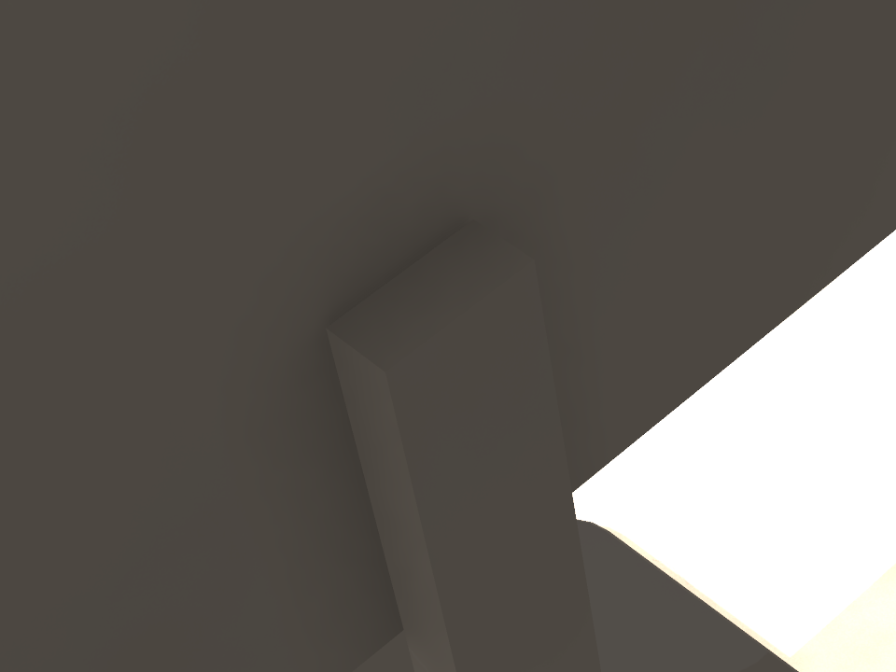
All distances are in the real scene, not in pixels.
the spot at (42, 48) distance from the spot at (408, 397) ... 160 millimeters
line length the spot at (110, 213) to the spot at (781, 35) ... 251 millimeters
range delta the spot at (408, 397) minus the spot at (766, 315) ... -162 millimeters
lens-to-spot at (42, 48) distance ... 540 millimeters
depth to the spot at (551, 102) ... 677 millimeters
